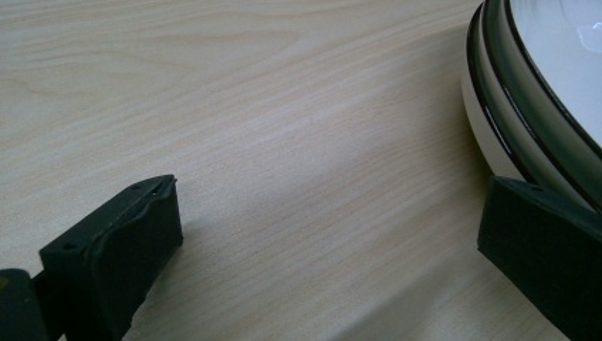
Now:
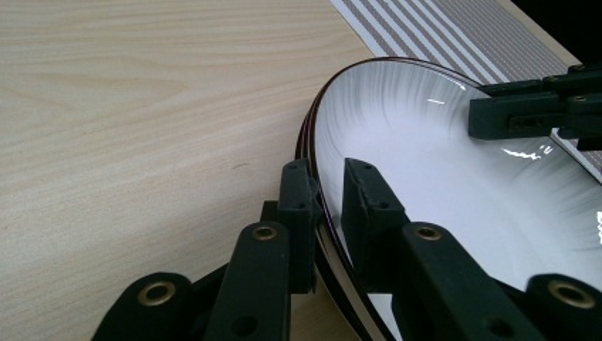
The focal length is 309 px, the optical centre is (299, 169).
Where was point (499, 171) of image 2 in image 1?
out of view
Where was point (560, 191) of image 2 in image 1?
out of view
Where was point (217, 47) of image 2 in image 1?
out of view
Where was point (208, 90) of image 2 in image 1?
[323, 36]
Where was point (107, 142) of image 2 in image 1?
[237, 99]
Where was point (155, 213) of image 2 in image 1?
[306, 170]
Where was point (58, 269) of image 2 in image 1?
[224, 234]
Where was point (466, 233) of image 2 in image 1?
out of view
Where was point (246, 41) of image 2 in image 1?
out of view
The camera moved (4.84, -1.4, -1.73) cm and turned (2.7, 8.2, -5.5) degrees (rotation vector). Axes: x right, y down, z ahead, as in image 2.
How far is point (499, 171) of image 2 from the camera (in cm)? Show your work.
Same point in image 1: out of view, so can't triangulate
Depth: about 17.9 cm
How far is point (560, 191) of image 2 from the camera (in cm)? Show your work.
Same point in image 1: out of view, so can't triangulate
Depth: about 17.2 cm
